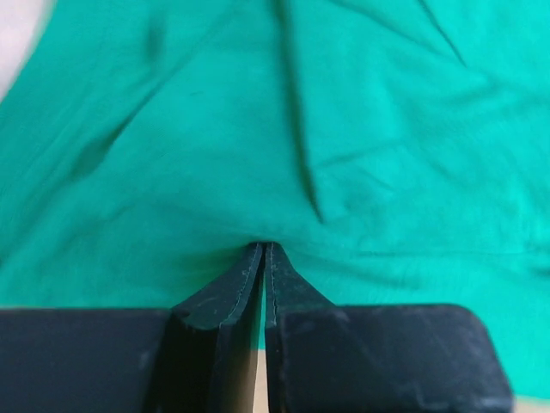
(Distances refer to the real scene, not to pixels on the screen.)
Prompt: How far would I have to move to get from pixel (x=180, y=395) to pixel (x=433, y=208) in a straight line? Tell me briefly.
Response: It's about 14.1 centimeters.

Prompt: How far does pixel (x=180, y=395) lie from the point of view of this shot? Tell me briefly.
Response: Roughly 3.8 centimeters.

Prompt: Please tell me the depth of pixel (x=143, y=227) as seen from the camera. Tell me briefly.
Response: About 14.0 centimeters from the camera.

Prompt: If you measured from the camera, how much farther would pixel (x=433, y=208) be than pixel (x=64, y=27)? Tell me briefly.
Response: 3.8 centimeters, approximately.

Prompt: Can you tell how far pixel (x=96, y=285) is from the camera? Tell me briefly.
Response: Close to 14.5 centimeters.

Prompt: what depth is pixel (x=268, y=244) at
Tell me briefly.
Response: Its depth is about 13.8 centimeters.

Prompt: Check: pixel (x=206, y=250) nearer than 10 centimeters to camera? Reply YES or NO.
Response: NO

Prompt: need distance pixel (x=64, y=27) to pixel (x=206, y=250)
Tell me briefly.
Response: Close to 9.5 centimeters.

